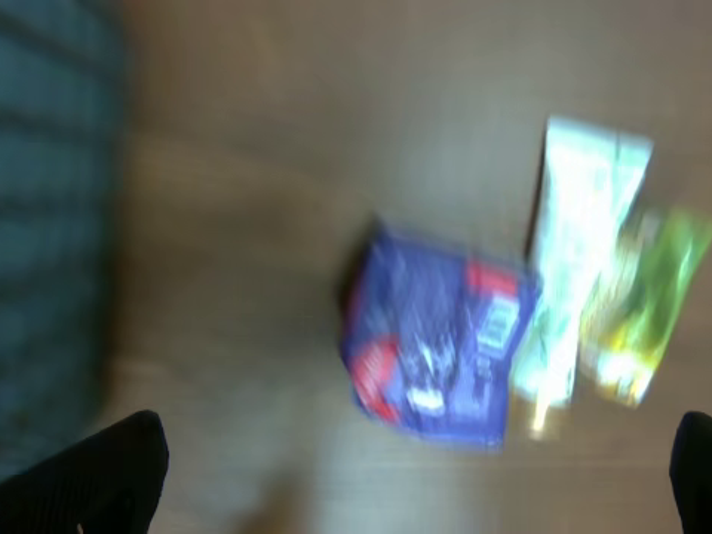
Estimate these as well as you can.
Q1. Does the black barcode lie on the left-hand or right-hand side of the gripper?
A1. To grasp the black barcode, the jaws have to slide right.

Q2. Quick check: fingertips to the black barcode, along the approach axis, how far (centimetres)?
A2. Ignoring sideways offset, the black barcode is ahead of the fingertips along the gripper's pointing direction by 19.5 cm.

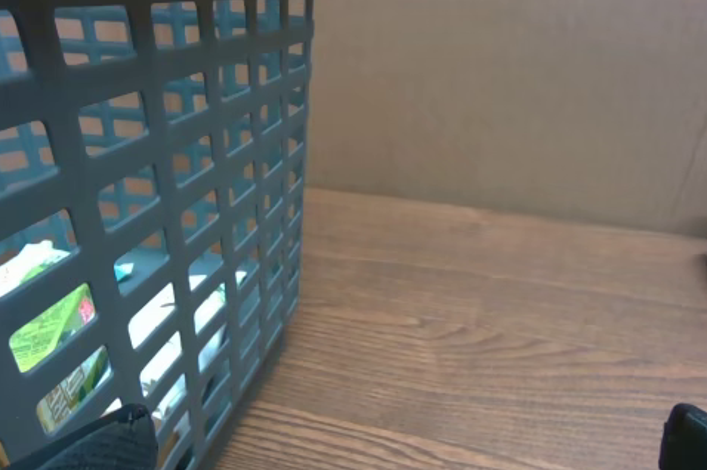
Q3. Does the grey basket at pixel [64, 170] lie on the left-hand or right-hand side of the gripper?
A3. To grasp the grey basket, the jaws have to slide left.

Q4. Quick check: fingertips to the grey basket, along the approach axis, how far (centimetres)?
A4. Ignoring sideways offset, the grey basket is ahead of the fingertips along the gripper's pointing direction by 4.6 cm.

